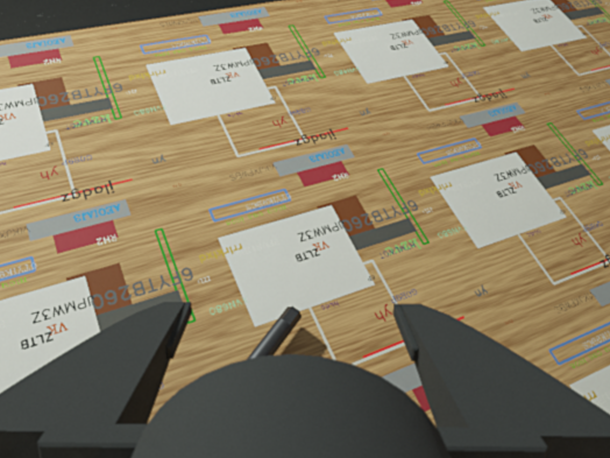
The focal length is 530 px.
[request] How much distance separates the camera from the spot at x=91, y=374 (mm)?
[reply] It's roughly 117mm from the lens.
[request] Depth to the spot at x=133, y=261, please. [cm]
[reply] Its depth is about 29.9cm.
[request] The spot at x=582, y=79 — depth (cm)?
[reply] Close to 45.7cm.
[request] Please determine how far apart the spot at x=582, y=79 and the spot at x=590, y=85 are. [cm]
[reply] Somewhere around 0.8cm.
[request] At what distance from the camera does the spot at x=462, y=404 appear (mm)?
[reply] I'd estimate 108mm.
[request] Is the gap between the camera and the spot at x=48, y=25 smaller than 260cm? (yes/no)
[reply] Yes.
